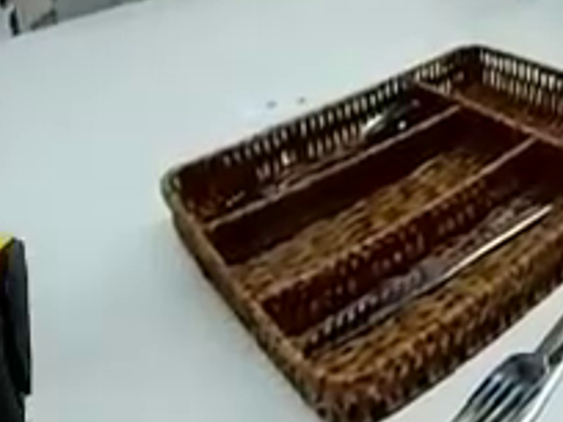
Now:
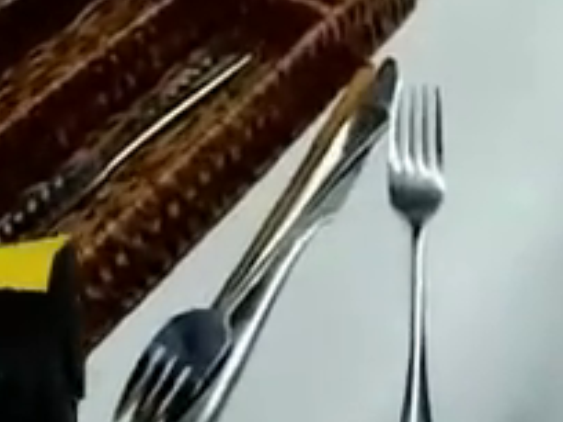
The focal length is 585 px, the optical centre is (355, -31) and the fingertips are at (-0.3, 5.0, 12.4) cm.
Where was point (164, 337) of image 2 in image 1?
[501, 368]
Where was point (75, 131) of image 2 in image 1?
[426, 244]
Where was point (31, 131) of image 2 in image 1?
[394, 242]
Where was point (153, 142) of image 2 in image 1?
[488, 254]
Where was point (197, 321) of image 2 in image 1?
[525, 359]
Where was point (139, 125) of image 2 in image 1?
[476, 244]
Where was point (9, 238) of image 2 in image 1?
[374, 307]
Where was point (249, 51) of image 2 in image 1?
[551, 201]
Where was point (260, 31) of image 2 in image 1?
[560, 188]
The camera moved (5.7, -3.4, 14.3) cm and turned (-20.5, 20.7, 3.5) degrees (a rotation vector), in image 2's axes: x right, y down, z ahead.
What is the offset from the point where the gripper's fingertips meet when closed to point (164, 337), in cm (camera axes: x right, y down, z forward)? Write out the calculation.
Match in image 1: (501, 368)
Lens distortion: too large to triangulate
Depth ≈ 18.3 cm
Right of the camera ≈ -7.3 cm
Down from the camera ≈ 14.1 cm
From the fingertips = (right, down, depth) - fingertips = (-7.3, 14.1, 18.3) - (-0.3, 5.0, 12.4) = (-7.0, 9.1, 5.9) cm
Would closing now pinch that exact spot? no
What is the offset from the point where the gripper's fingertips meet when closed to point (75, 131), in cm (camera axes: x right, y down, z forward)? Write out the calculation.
Match in image 1: (426, 244)
Lens distortion: too large to triangulate
Depth ≈ 26.1 cm
Right of the camera ≈ -14.0 cm
Down from the camera ≈ 8.1 cm
From the fingertips = (right, down, depth) - fingertips = (-14.0, 8.1, 26.1) - (-0.3, 5.0, 12.4) = (-13.7, 3.1, 13.7) cm
Would closing now pinch that exact spot? no
